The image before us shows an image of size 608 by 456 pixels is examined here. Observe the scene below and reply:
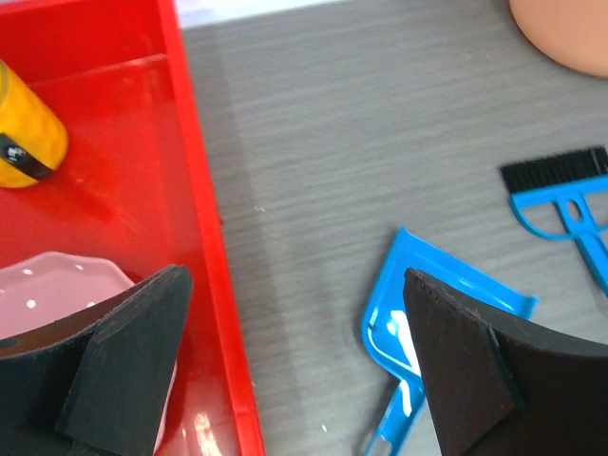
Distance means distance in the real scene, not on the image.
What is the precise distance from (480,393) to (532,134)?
35.3 centimetres

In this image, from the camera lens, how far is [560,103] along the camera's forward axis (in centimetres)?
37.1

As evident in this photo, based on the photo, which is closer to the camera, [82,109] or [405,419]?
[405,419]

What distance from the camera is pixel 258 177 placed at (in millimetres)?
346

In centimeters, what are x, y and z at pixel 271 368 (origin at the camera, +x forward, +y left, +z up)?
(29.6, 2.7, -11.0)

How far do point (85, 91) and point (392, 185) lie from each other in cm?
31.6

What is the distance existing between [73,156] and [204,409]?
259mm

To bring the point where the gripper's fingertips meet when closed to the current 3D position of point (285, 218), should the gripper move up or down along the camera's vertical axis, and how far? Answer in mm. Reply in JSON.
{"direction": "up", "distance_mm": 28}

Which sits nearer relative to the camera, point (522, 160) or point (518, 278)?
point (518, 278)

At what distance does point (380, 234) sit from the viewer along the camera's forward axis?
1.083 ft

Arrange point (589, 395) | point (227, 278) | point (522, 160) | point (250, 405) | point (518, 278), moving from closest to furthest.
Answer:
point (589, 395)
point (250, 405)
point (227, 278)
point (518, 278)
point (522, 160)

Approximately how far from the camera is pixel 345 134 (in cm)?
36.0

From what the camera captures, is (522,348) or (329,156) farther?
(329,156)

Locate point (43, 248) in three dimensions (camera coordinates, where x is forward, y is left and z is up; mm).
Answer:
(322, 228, -16)

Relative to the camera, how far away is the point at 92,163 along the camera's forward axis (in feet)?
1.135

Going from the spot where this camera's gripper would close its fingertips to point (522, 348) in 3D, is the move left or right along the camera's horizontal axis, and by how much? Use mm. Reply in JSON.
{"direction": "right", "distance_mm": 45}

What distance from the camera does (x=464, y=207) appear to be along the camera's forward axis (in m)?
0.337

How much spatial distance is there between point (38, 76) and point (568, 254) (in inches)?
20.56

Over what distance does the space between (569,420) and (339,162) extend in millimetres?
305

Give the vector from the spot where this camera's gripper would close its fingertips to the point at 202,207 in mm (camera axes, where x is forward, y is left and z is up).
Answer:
(105, 66, 34)

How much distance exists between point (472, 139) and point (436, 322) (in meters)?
0.298

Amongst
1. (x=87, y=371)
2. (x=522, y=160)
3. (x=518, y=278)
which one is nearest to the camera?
(x=87, y=371)

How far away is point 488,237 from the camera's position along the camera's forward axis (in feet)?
1.079

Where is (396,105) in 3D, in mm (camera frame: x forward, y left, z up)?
(370, -91, 123)

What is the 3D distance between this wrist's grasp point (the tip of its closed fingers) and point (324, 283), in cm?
17.1

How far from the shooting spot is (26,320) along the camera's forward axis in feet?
0.958

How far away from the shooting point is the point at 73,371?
72 millimetres
